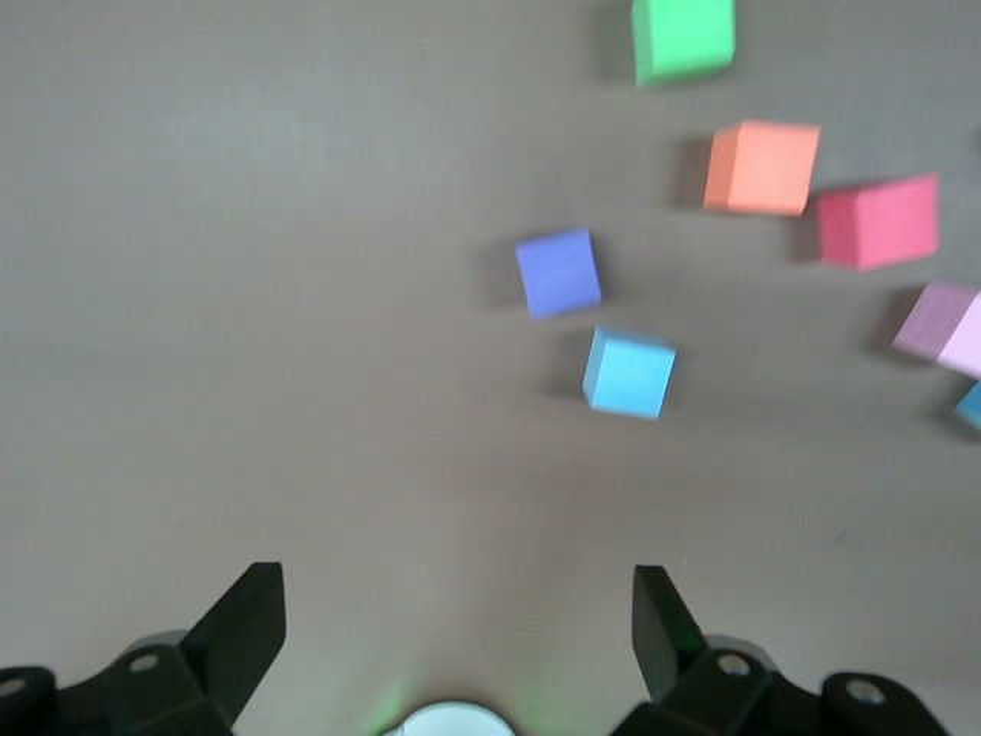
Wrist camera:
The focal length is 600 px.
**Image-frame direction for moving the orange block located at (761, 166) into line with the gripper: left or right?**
left

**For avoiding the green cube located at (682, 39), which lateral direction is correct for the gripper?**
left

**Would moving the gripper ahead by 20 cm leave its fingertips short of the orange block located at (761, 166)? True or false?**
true

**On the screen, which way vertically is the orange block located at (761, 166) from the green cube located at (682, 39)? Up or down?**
down

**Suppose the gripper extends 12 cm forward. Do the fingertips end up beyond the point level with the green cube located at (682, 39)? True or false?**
false

